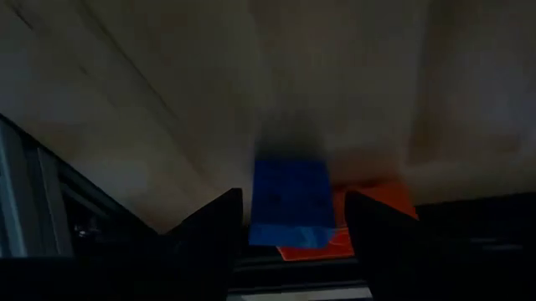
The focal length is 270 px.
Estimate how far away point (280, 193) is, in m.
0.109
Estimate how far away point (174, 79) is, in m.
0.090
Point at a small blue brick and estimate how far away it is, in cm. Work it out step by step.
Location: (293, 216)
Edges: (292, 246), (294, 160)
Size in the image = √((294 − 292)² + (246 − 160)²) = 86 px
Real size ≈ 3.5 cm
Distance from the camera = focal length × real size ÷ size in the image = 270 × 3.5 ÷ 86 = 11.0 cm
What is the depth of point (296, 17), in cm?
7.4
